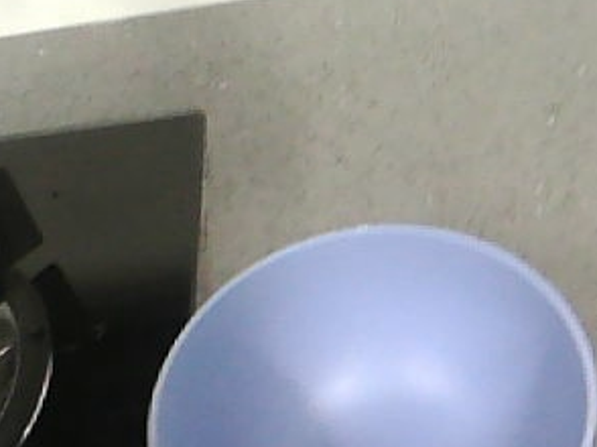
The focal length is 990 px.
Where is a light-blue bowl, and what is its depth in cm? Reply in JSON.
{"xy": [407, 364], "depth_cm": 40.4}
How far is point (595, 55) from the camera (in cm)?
52.5
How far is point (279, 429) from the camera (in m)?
0.393
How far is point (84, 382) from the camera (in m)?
0.435
